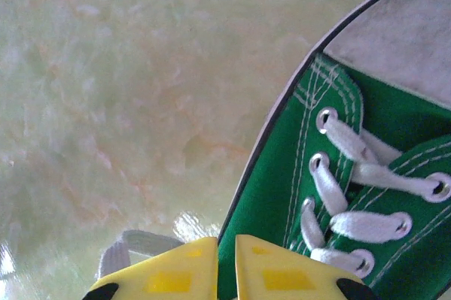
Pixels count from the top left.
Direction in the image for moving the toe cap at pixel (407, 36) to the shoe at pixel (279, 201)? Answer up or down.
down
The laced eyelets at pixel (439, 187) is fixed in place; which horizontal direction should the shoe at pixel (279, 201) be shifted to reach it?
right
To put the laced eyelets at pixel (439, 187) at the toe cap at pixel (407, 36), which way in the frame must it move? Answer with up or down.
up
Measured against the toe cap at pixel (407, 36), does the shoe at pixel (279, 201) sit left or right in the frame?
left
